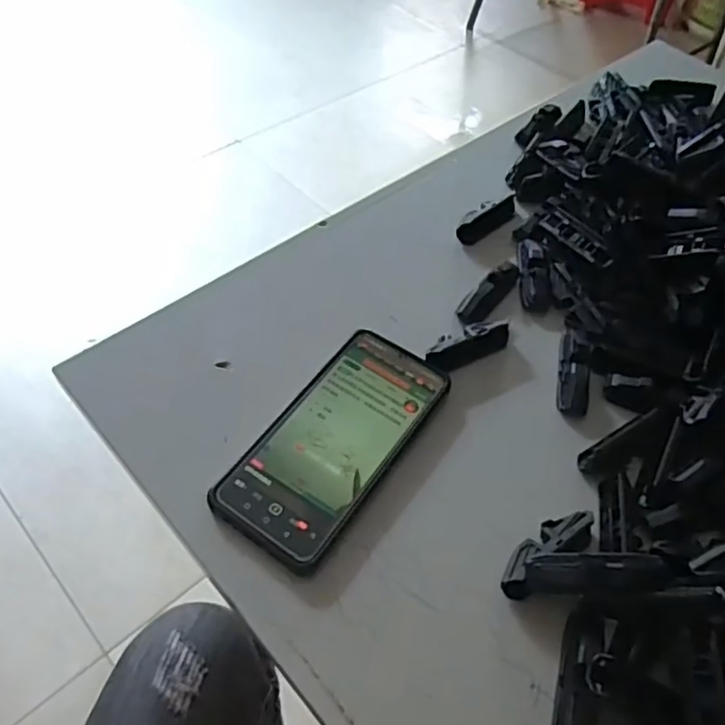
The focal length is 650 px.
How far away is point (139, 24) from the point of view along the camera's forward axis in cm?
182.9

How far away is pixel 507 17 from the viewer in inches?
80.79

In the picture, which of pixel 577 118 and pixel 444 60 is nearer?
pixel 577 118

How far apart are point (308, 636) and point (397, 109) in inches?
64.22

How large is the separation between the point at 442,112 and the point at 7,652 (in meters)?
1.56

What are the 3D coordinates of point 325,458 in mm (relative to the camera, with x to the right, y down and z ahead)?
(-23, 61, 411)

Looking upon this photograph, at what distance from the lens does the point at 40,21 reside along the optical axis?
1764 mm

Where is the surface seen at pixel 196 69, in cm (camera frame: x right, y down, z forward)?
(-43.4, -76.6, 169.8)

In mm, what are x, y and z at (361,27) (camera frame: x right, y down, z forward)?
(-4, -1033, 2006)

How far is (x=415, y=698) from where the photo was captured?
0.35 metres

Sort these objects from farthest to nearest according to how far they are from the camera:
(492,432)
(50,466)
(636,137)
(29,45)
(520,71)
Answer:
(520,71) → (29,45) → (50,466) → (636,137) → (492,432)

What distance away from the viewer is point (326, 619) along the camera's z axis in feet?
1.20

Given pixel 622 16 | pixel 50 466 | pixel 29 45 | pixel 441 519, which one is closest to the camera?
pixel 441 519

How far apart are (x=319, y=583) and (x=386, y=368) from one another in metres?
0.15

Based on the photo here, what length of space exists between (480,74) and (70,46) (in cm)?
112.7

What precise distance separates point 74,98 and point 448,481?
1487mm

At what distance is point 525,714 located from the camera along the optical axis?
345 millimetres

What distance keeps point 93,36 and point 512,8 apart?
127.3cm

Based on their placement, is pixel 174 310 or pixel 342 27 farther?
pixel 342 27

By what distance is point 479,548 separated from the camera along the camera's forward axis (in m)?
0.40

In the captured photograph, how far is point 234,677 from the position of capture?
483 mm

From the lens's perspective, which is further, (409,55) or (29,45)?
(409,55)

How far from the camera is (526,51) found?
199.2cm
